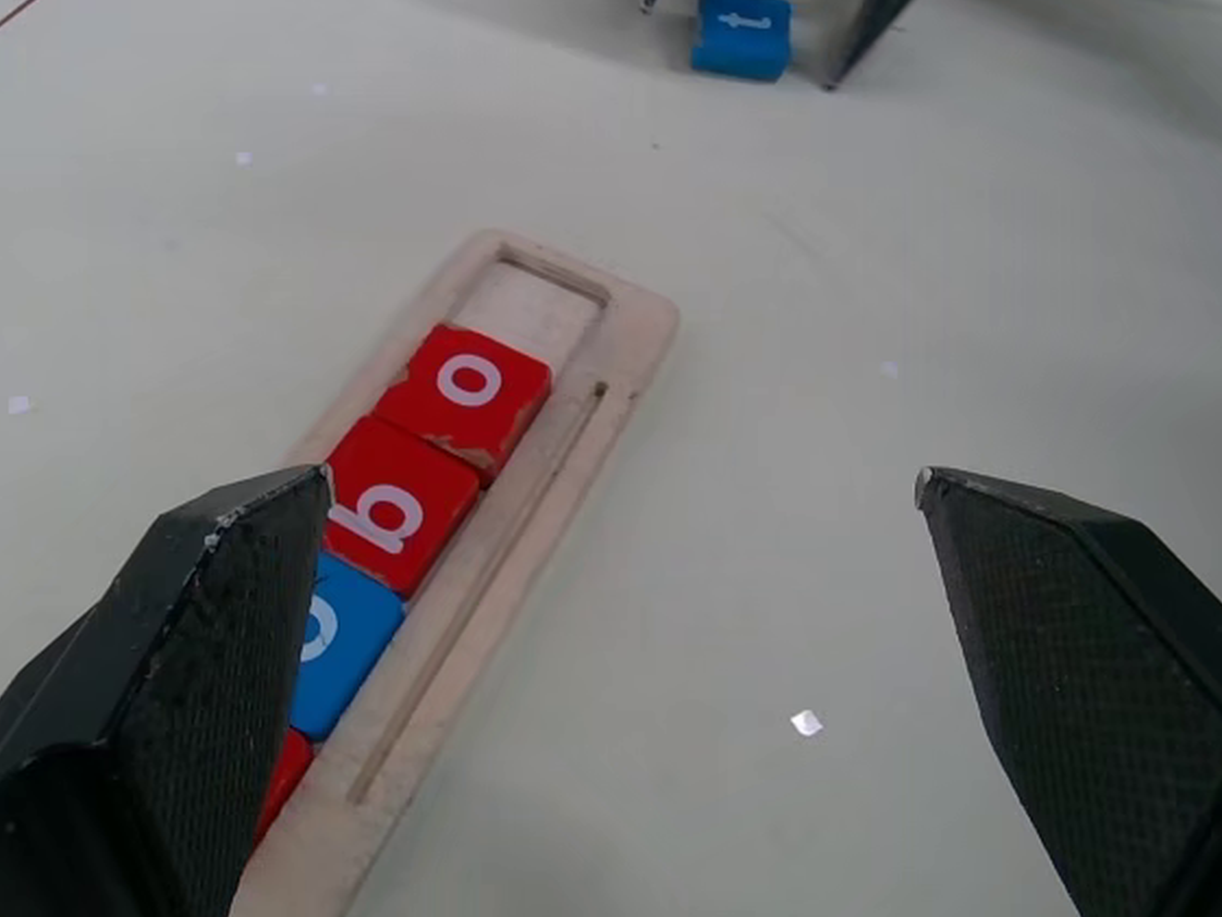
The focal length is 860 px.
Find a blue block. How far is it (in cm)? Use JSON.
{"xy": [358, 615], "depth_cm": 17.1}
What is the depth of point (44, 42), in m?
0.260
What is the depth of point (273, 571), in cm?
8.3
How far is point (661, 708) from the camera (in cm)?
16.9
